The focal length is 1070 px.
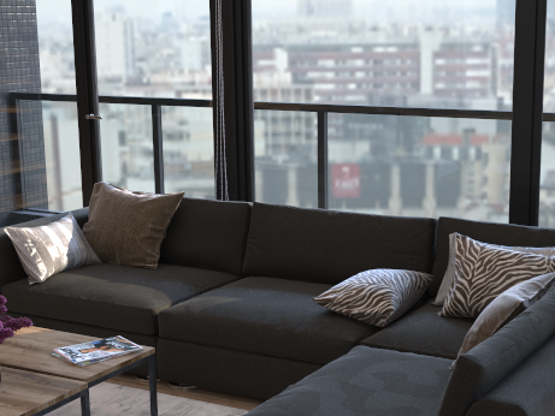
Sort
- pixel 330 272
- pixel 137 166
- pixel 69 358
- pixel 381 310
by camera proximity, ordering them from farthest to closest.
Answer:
pixel 137 166, pixel 330 272, pixel 381 310, pixel 69 358

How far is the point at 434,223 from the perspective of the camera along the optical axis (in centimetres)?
471

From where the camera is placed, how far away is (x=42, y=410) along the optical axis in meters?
3.47

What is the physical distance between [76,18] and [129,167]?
895 mm

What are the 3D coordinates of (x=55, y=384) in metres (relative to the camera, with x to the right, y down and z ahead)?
(-0.76, 0.60, 3.66)

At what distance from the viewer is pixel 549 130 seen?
4.90 m

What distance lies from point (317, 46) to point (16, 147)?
218 centimetres

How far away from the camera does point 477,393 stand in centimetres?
283

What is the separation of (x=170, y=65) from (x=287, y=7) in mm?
808

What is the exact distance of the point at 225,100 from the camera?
18.8 ft

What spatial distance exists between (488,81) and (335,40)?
2.73 ft

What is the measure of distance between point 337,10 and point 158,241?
145 cm

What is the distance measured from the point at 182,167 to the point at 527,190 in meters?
2.00

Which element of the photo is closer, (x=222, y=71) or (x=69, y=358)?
(x=69, y=358)

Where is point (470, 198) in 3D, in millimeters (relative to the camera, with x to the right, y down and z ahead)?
(936, -44, 5158)

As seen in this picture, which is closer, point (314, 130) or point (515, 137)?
point (515, 137)

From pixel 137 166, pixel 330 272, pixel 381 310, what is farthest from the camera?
pixel 137 166

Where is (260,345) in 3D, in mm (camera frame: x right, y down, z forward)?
(-68, 561, 4326)

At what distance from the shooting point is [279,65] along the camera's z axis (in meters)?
5.58

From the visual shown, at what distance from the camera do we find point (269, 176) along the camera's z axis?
5.73 metres

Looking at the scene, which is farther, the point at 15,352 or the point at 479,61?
the point at 479,61

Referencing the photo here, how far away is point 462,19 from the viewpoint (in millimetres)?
5033

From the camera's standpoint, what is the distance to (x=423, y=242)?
15.4ft
